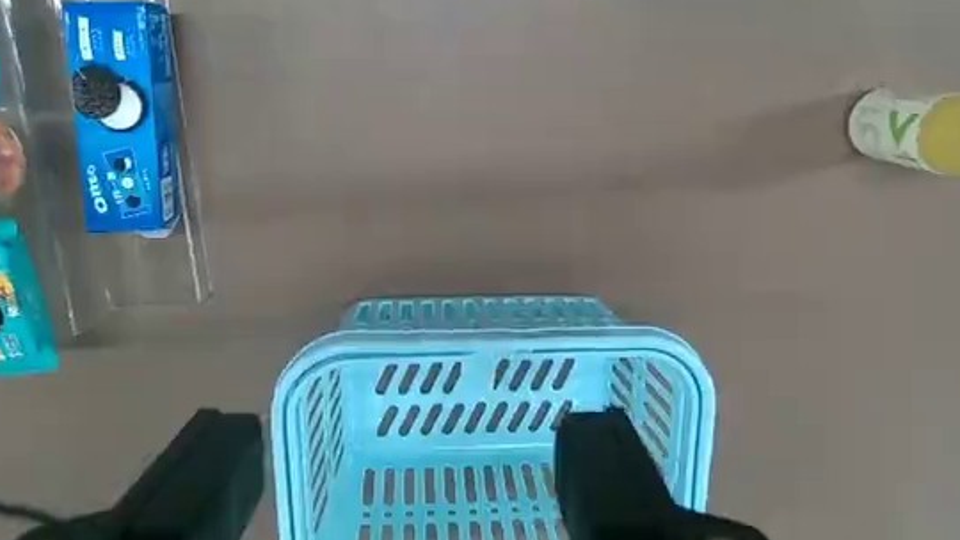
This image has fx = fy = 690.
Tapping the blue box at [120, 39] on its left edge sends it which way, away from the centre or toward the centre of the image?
toward the centre
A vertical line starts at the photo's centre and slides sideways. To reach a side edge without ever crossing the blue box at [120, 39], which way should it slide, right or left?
right
